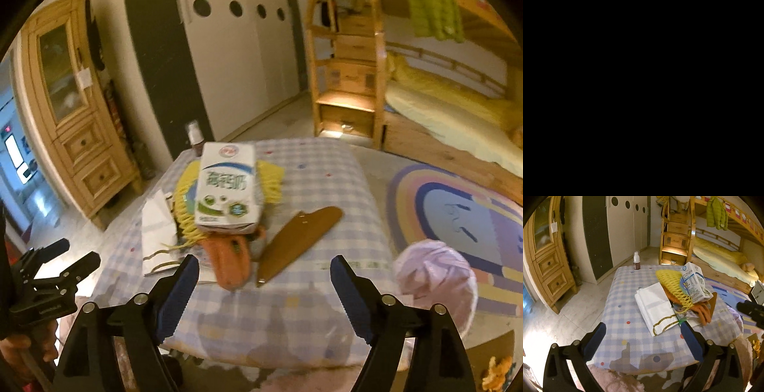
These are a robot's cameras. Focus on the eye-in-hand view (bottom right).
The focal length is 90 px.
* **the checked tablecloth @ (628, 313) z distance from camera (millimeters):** 253
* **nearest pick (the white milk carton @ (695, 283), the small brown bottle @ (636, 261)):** white milk carton
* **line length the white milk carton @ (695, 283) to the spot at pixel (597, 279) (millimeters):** 1152
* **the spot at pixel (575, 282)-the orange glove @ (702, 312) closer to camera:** orange glove @ (702, 312)
